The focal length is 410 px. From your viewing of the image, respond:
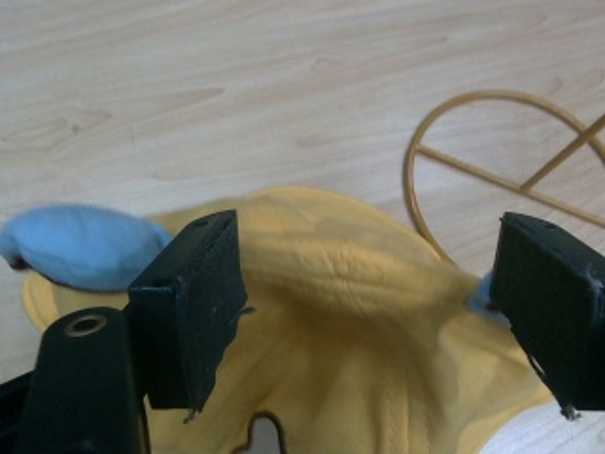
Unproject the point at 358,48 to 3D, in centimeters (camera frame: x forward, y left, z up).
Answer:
(29.9, -4.1, 13.1)

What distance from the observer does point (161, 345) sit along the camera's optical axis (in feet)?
0.24

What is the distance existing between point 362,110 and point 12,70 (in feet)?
0.74

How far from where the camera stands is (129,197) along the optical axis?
24.7 centimetres

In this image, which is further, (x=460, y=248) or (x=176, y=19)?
(x=176, y=19)

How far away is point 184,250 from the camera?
0.273 ft

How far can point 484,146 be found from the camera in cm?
27.7

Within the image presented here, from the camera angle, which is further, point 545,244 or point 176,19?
point 176,19

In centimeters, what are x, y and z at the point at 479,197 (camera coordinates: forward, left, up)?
(26.3, -11.7, 1.9)

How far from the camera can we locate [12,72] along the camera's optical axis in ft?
0.89

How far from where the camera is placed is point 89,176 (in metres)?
0.25

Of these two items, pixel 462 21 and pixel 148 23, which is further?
pixel 462 21

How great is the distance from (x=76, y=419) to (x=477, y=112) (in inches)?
11.82

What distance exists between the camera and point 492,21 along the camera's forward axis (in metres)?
0.32

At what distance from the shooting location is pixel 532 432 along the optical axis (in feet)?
0.70

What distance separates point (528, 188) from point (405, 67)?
0.403ft

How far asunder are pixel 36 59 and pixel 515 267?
310 mm
